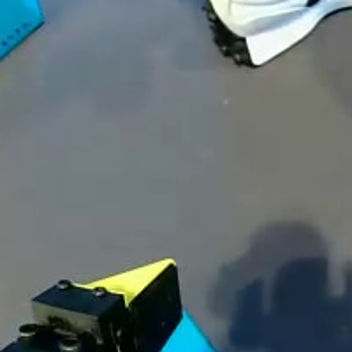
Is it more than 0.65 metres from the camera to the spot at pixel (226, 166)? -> No
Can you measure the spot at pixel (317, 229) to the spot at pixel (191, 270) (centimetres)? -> I'd say 11.8 centimetres.
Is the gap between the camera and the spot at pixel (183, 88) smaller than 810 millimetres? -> Yes
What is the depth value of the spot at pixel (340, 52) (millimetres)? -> Around 337 millimetres.
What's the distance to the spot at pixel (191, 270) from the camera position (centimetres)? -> Somewhere near 33.0 centimetres.
